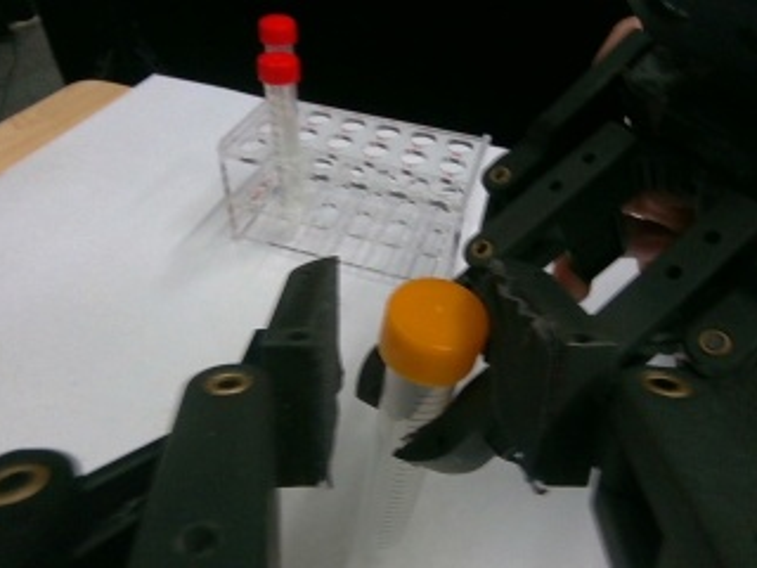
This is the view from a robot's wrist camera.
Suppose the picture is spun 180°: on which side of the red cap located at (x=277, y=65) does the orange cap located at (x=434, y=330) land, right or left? Left.
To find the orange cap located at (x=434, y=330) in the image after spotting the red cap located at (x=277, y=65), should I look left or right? Right.
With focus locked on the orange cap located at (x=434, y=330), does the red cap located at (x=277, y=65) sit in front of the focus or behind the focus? Behind the focus.
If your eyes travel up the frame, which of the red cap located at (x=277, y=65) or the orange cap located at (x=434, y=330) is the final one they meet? The red cap.
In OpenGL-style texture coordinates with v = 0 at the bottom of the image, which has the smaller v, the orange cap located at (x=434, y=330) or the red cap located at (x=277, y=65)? The orange cap.
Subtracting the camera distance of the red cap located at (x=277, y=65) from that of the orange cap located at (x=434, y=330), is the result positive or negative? Negative.
